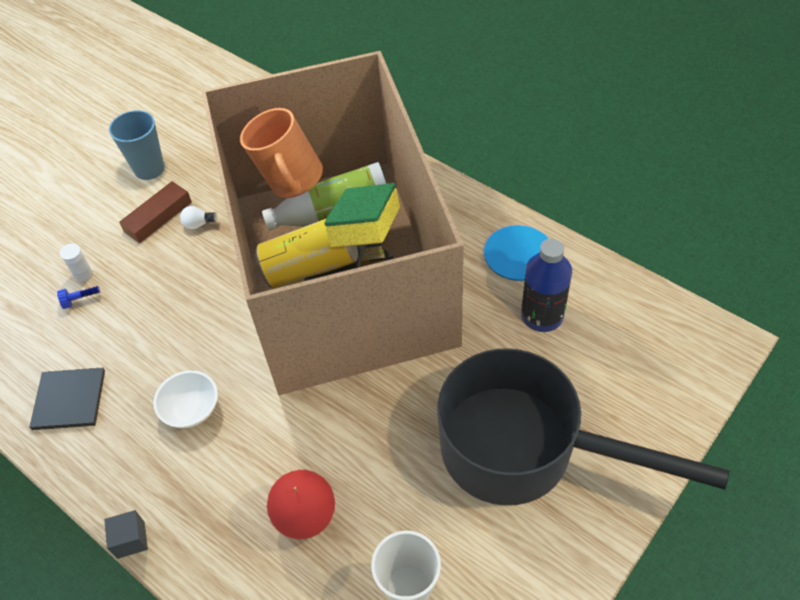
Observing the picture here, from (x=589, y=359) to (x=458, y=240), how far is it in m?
0.285

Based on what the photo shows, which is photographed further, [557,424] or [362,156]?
[362,156]

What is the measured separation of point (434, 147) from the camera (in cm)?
244.3

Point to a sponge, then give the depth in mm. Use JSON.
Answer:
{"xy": [362, 215], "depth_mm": 1010}

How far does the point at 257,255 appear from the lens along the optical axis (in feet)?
3.580

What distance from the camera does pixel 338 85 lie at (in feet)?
4.024

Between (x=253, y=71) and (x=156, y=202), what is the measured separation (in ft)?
1.180

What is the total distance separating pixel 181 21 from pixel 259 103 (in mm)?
1858

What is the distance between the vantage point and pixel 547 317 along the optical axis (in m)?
1.142

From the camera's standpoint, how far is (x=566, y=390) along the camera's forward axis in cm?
103.1

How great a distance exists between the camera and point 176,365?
1170mm

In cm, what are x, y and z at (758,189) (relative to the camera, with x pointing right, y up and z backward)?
(97.5, 30.0, -228.5)

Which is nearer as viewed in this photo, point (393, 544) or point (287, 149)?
point (393, 544)

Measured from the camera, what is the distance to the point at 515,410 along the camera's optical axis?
109.8 cm

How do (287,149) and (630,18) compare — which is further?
(630,18)

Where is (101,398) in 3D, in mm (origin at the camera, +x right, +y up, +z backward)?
(-407, -134, -1145)

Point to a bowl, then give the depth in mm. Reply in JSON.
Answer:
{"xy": [185, 399], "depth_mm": 1133}

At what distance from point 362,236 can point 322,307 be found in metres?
0.098

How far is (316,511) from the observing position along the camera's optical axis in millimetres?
968
